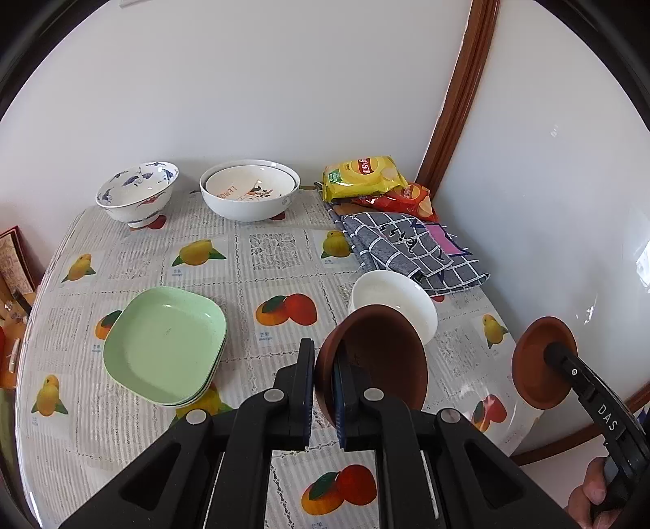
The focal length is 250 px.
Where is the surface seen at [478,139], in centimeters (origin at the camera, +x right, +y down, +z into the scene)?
(42.5, -38.8, 49.3)

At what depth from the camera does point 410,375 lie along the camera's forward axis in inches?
4.84

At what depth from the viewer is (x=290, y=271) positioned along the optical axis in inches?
15.23

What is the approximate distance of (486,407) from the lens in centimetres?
28.4

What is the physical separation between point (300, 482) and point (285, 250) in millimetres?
342

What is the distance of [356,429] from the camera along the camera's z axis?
0.065 metres

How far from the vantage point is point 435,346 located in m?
0.344

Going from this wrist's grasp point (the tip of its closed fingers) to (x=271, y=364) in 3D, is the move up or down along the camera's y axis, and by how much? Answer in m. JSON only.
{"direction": "down", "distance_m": 0.061}

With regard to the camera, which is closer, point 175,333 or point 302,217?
point 175,333

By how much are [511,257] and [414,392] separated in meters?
0.572

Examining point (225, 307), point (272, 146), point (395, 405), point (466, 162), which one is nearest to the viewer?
point (395, 405)

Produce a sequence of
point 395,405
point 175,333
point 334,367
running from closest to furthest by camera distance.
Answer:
point 395,405 → point 334,367 → point 175,333

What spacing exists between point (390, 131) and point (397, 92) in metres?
0.117

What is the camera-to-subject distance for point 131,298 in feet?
0.946

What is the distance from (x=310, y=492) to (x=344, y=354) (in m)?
0.206

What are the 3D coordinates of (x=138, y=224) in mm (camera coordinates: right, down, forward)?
(-354, -115, 382)

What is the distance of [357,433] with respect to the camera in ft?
0.210

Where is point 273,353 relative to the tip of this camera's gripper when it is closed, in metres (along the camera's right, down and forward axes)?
(-0.058, 0.050, 0.162)

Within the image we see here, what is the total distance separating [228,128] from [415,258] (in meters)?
0.472

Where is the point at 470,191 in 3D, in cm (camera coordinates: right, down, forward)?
(41.3, -25.5, 56.9)

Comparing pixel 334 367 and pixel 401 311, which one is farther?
pixel 401 311

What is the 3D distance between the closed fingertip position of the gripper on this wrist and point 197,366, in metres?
0.188

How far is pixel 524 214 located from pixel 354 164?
0.425m

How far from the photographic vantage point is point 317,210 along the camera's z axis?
52.1cm

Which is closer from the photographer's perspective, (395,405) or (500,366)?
(395,405)

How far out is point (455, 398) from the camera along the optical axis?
28.9cm

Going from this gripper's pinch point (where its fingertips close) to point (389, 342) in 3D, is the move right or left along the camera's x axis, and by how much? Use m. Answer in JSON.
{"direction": "right", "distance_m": 0.037}
